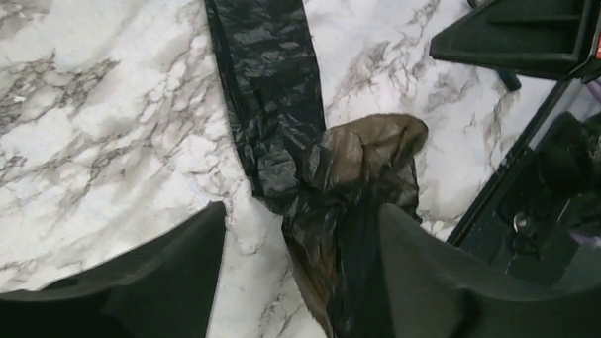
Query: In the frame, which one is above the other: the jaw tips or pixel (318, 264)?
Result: the jaw tips
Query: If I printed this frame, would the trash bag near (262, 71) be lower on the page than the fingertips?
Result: no
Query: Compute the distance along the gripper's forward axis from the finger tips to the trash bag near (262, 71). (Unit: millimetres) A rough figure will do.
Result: 267 mm
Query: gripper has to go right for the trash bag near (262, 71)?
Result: no
